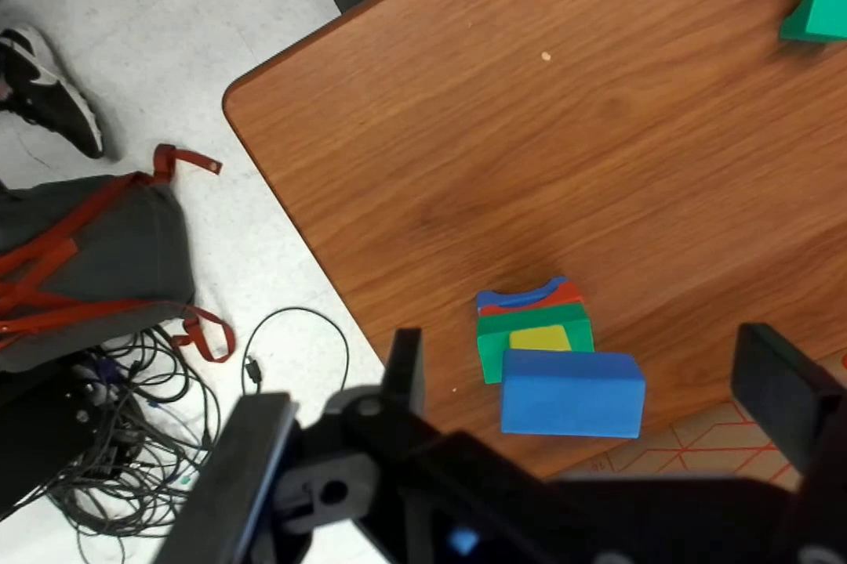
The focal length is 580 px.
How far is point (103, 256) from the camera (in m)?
1.010
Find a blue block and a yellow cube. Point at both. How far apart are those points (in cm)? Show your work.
Blue block: at (572, 392), depth: about 24.6 cm
Yellow cube: at (541, 338), depth: about 30.1 cm
Gap across the image: about 2.0 cm
Depth gap = 30.1 - 24.6 = 5.5 cm
Straight-line distance = sqrt(gap across the image^2 + depth gap^2) = sqrt(2.0^2 + 5.5^2) = 5.9 cm
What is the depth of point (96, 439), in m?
1.184
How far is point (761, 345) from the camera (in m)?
0.147
